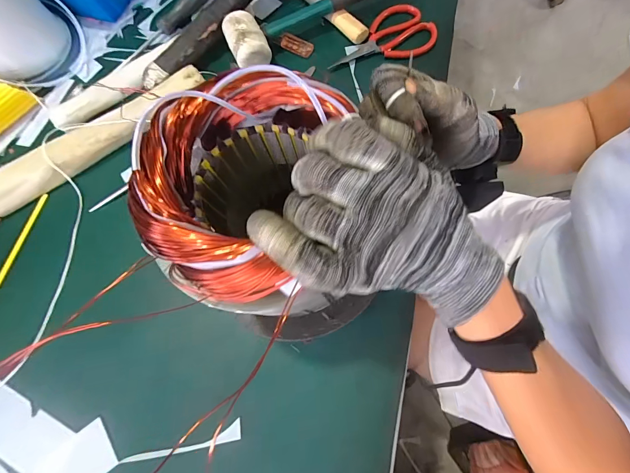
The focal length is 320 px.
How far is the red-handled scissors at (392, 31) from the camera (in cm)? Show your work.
Edge pixels: (397, 4), (333, 69)
Real size parallel to the image plane ≈ 13.1 cm
Size in the image = √((397 - 333)² + (69 - 4)²) = 91 px
Distance = focal length × real size / size in the image = 320 × 13.1 / 91 = 46.1 cm
